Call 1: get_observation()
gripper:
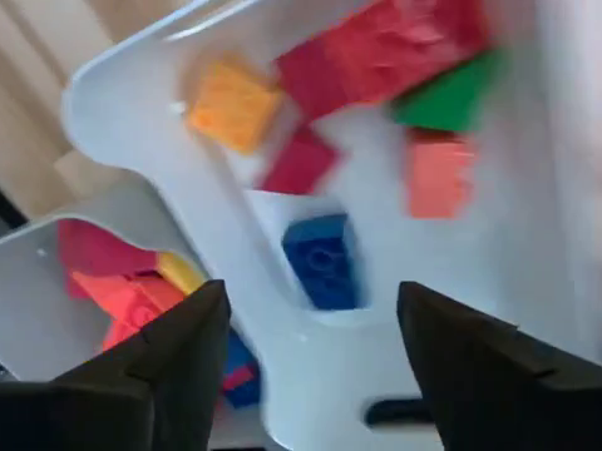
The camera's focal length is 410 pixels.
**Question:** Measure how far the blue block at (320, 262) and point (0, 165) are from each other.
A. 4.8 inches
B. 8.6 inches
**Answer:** B.

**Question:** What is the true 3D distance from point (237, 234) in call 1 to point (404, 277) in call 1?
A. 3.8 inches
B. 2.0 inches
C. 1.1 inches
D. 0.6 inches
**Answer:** A.

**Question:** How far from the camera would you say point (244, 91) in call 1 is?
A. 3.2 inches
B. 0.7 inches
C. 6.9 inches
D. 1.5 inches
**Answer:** C.

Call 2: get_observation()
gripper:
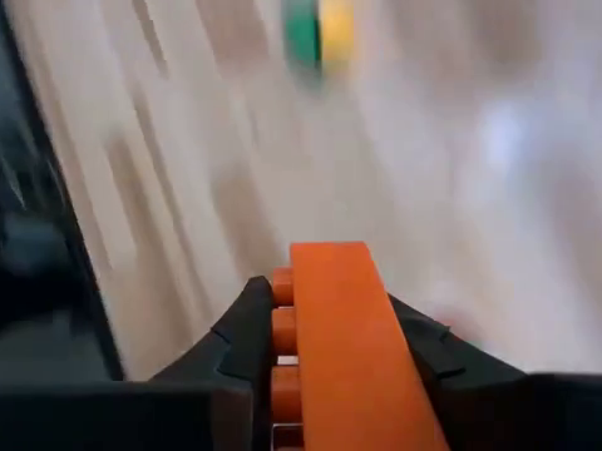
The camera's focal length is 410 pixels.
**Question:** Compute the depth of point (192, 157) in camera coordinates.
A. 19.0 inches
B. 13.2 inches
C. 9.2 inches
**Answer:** B.

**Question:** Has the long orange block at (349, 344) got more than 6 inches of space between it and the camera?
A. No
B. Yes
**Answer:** A.

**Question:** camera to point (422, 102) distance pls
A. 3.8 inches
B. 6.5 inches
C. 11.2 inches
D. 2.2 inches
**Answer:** C.

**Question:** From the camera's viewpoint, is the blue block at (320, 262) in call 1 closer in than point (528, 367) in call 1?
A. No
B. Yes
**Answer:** A.

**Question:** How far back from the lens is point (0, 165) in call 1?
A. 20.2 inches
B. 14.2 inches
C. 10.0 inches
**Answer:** C.

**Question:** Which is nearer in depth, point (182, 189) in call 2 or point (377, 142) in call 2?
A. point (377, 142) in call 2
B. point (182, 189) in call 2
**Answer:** A.

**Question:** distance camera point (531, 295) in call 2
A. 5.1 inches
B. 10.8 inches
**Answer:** B.

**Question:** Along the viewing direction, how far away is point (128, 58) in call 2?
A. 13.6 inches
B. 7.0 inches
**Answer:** A.

